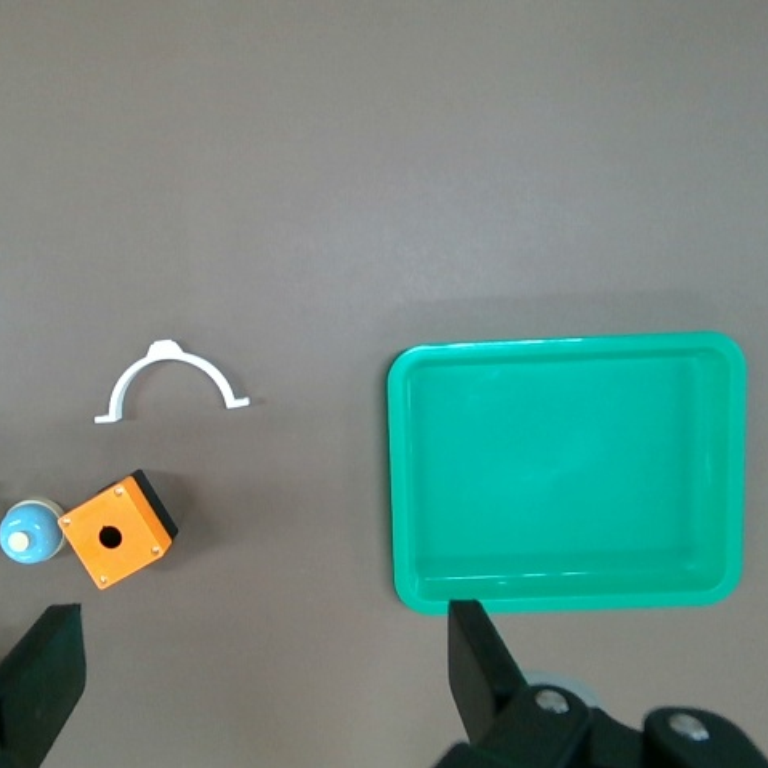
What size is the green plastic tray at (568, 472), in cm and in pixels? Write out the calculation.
Real size ≈ 33.1 cm
Edges: (392, 479), (743, 467)
Size in the image = √((743 - 392)² + (479 - 467)²) = 351 px
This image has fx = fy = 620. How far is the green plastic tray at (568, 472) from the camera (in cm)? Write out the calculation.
Depth = focal length · real size / size in the image = 620 · 33.1 / 351 = 58.5 cm
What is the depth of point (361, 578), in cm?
62.7
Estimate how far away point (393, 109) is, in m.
0.576
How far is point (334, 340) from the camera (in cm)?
60.2
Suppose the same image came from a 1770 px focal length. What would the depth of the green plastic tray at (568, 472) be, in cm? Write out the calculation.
Depth = focal length · real size / size in the image = 1770 · 33.1 / 351 = 166.9 cm
